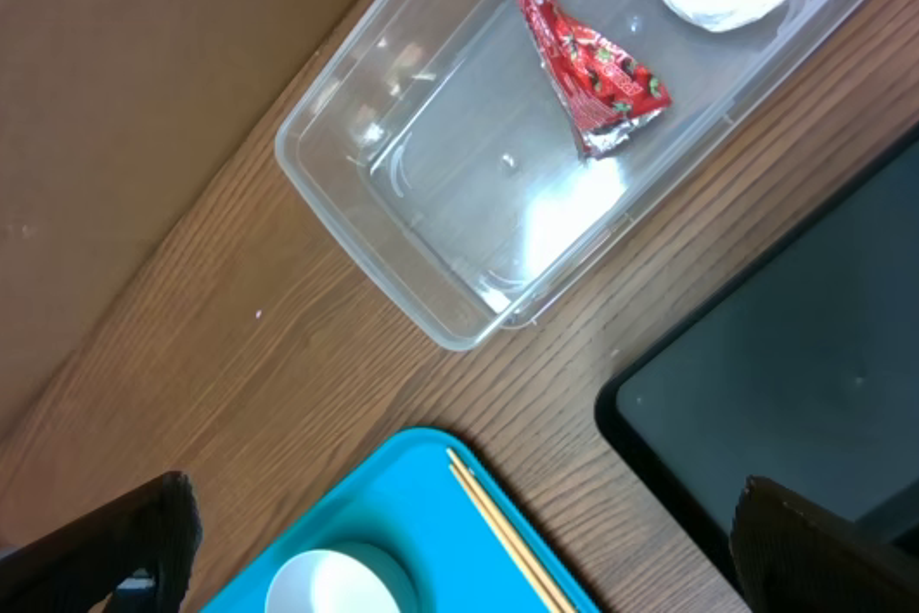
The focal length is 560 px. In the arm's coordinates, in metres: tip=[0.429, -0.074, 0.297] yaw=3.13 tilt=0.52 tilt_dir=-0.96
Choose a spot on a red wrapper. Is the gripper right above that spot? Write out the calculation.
Red wrapper: pixel (611, 92)
Where the gripper would land: (606, 342)
Gap right in the picture ≈ 0.004 m
Gap up in the picture ≈ 0.167 m
Picture right, in the arm's axes = (cos(yaw), sin(yaw)) = (cos(3.13), sin(3.13)) = (-1.000, 0.012)
Picture up, in the arm's axes = (-sin(yaw), cos(yaw)) = (-0.012, -1.000)
Move = gap right × picture right + gap up × picture up = 0.004 × (-1.000, 0.012) + 0.167 × (-0.012, -1.000) = (-0.006, -0.167) m
Target = tip + move = (0.429, -0.074) + (-0.006, -0.167) = (0.423, -0.241) m
Distance to move = √((-0.006)² + (-0.167)²) = 0.167 m
Lined up (within 0.02 m)? 0.167 ≥ 0.02, so no
